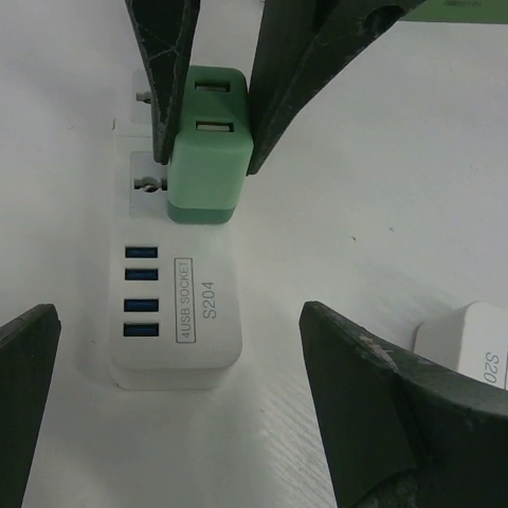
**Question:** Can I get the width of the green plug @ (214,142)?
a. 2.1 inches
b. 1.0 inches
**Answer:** b. 1.0 inches

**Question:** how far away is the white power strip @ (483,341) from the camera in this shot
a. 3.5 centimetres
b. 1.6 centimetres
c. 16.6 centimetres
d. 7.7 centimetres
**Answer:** c. 16.6 centimetres

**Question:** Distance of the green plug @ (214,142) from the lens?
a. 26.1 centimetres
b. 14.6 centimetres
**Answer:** b. 14.6 centimetres

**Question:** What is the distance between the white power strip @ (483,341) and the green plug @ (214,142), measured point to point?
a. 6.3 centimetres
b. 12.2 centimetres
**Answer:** b. 12.2 centimetres

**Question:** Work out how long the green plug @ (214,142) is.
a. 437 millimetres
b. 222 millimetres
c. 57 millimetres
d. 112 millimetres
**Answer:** c. 57 millimetres

